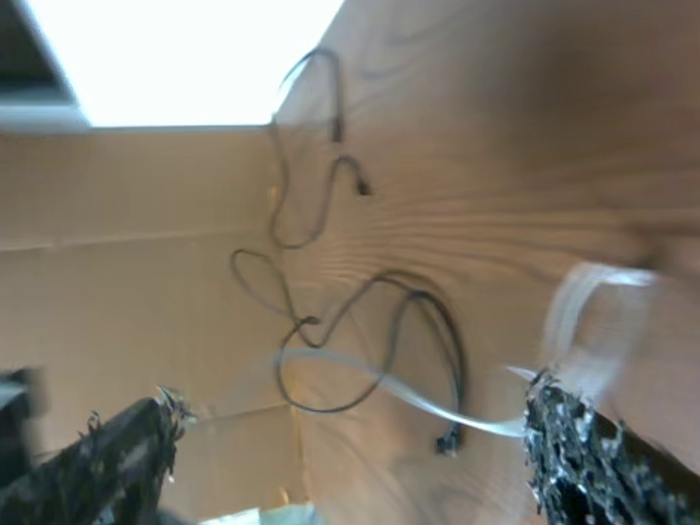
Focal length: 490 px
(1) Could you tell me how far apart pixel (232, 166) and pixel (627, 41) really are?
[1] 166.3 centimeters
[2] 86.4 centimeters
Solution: 2
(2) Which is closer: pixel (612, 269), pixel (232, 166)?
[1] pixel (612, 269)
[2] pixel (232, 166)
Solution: 1
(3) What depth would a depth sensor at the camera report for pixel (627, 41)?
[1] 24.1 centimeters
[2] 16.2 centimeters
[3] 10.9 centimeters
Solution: 1
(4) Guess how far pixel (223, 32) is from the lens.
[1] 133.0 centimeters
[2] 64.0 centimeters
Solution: 2
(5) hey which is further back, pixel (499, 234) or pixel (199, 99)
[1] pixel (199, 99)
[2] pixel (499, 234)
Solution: 1
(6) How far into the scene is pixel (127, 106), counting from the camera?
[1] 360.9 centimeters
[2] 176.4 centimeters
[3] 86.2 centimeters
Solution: 3
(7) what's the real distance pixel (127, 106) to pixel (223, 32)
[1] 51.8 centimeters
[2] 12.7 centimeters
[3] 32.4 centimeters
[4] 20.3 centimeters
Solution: 3
